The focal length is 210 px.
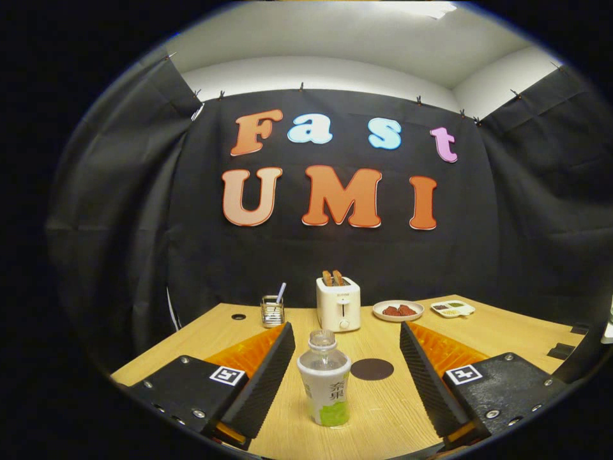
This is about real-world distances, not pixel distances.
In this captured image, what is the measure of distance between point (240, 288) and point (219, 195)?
1.615 ft

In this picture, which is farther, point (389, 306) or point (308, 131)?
point (308, 131)

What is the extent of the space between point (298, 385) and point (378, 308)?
475 mm

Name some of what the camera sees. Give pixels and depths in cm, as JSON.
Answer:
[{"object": "toaster", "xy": [338, 303], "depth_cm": 53.1}, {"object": "table", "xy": [509, 332], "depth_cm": 29.3}, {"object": "dark round coaster", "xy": [372, 368], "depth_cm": 31.8}, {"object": "bottle", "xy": [324, 378], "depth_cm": 17.3}]

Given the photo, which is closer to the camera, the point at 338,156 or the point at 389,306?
the point at 389,306

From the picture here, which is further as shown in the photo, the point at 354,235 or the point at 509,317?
the point at 354,235

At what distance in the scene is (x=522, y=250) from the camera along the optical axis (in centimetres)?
70.1

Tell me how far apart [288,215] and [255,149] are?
43.6 centimetres

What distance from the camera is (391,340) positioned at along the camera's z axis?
443mm

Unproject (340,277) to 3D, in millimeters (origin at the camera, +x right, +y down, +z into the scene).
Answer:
(105, 176, 655)

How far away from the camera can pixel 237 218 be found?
2.945 ft

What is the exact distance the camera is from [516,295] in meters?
0.675

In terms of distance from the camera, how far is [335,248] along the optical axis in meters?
0.850

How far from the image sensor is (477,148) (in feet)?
3.152

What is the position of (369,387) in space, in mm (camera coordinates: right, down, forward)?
(92, 323, 258)

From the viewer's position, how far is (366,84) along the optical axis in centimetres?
161.7

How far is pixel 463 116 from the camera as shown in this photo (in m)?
1.039

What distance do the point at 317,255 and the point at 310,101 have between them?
0.993 metres
